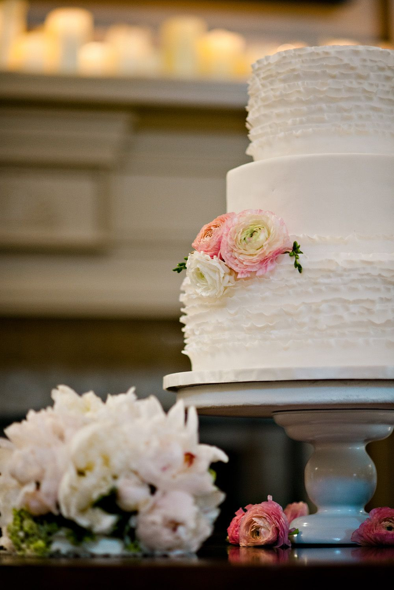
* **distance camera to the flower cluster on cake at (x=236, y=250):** 109 centimetres
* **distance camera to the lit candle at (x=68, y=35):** 234 centimetres
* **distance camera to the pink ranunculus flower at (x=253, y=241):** 108 centimetres
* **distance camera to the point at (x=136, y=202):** 242 centimetres
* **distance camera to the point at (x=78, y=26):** 232 centimetres
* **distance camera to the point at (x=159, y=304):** 236 centimetres
